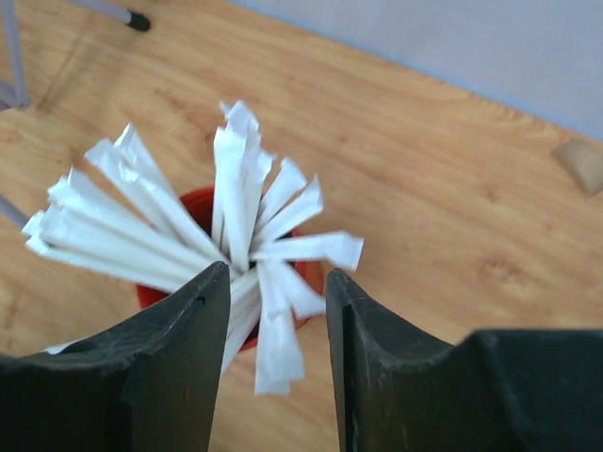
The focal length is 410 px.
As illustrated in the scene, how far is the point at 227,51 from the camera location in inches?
17.65

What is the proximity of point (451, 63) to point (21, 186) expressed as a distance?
0.480 m

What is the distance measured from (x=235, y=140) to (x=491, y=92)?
1.022ft

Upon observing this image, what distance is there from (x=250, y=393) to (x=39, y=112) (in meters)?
0.403

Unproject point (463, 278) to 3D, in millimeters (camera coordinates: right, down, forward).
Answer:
(147, 48, 371)

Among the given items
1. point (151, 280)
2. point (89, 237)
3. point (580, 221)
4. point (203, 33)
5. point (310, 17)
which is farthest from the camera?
point (203, 33)

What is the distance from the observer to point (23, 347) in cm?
41.4

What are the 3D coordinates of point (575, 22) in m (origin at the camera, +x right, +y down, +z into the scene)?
(0.190, -0.142, 0.282)

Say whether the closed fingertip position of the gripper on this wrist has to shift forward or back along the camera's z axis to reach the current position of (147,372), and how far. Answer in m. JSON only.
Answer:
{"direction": "back", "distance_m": 0.083}

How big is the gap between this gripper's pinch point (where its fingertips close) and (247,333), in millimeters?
102

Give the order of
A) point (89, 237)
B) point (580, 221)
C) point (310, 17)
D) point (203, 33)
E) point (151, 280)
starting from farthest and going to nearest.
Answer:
1. point (203, 33)
2. point (310, 17)
3. point (580, 221)
4. point (151, 280)
5. point (89, 237)

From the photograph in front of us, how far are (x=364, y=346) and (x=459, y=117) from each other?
1.233 ft

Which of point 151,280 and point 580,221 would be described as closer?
point 151,280

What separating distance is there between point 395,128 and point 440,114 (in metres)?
0.046

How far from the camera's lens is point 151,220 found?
0.231 m

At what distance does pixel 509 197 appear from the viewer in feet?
1.244

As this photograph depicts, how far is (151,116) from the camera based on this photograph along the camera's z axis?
1.463 ft

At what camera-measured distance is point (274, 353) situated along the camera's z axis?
6.96 inches

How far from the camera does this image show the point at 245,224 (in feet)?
0.747

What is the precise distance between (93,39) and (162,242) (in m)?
0.386

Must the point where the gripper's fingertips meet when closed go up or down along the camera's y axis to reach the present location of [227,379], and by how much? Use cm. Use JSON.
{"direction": "down", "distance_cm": 12.8}

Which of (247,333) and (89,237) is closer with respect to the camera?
(89,237)

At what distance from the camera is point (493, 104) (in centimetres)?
39.7

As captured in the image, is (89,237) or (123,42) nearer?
(89,237)

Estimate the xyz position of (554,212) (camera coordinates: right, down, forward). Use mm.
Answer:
(231, -12, 371)

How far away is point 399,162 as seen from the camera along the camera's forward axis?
0.399 m

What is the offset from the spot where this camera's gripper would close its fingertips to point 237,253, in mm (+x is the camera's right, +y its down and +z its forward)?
(-28, -1, 87)
